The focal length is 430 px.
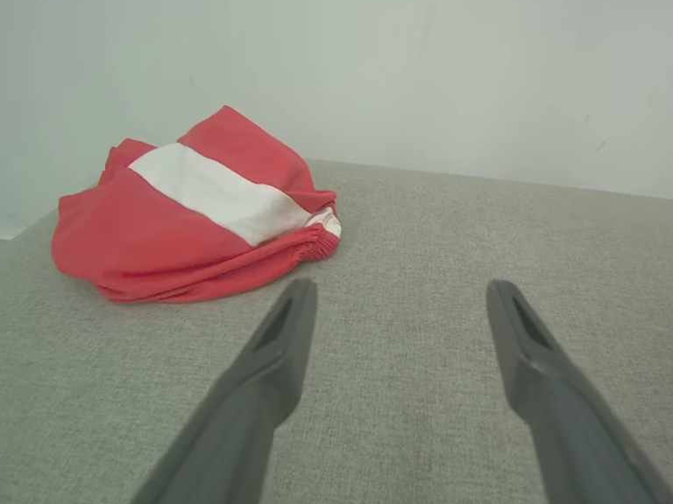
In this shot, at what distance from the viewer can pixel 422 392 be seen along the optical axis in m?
0.205

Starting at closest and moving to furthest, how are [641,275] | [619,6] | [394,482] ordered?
1. [394,482]
2. [641,275]
3. [619,6]

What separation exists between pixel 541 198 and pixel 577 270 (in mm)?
133

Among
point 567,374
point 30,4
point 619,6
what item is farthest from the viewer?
point 30,4

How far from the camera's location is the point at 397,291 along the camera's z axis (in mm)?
265

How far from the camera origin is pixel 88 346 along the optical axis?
0.244 meters

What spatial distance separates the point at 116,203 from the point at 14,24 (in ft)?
1.744

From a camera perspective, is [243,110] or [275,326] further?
[243,110]

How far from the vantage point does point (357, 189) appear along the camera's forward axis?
0.397 metres

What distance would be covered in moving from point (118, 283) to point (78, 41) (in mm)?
545

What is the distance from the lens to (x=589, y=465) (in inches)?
2.35

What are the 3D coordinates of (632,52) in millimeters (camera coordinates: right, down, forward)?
(381, -260, 516)

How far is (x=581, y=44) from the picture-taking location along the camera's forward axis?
0.524m

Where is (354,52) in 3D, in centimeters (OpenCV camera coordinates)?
(2.5, -26.7, 58.2)

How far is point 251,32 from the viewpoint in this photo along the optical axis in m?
0.593

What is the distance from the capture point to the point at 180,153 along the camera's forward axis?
0.310 metres

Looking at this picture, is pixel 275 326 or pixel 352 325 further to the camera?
pixel 352 325

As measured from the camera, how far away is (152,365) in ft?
0.753

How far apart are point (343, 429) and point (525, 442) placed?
0.277 feet

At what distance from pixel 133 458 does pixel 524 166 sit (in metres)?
0.604

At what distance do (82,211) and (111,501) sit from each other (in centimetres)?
22.5

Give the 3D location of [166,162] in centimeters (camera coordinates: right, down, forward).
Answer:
(-11.7, -6.3, 31.6)

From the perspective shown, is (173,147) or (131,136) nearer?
(173,147)
